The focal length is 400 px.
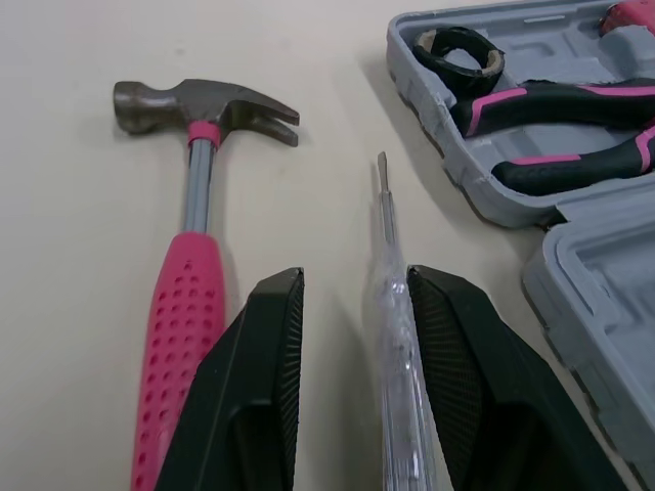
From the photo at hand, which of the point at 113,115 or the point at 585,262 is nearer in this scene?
the point at 585,262

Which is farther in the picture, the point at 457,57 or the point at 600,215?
the point at 457,57

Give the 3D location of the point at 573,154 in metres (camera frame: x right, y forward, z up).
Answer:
(0.096, 0.153, 0.035)

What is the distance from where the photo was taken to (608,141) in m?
0.17

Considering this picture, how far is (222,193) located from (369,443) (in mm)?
103

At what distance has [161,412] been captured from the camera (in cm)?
10.2

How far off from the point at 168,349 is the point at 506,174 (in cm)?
12.9

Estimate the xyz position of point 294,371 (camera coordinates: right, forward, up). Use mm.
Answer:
(-6, 73, -23)

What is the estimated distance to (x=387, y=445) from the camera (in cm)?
10.9

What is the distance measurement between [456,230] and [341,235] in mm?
44

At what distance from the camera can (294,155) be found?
17.1cm

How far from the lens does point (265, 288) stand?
0.08 meters

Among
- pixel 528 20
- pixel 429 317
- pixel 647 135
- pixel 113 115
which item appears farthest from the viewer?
pixel 528 20

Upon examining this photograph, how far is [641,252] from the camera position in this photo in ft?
0.46

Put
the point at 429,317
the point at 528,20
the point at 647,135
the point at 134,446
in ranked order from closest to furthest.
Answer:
the point at 429,317 → the point at 134,446 → the point at 647,135 → the point at 528,20

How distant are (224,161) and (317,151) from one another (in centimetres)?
4.0

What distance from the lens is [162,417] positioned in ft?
0.33

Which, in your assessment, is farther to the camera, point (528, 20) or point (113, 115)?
point (528, 20)

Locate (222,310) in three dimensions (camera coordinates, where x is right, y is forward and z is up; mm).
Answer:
(-31, 121, -20)

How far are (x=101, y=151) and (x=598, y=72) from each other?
0.785ft

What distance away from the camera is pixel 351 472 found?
0.11 meters

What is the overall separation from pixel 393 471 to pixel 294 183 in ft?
0.35

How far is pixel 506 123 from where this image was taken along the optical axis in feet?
0.56
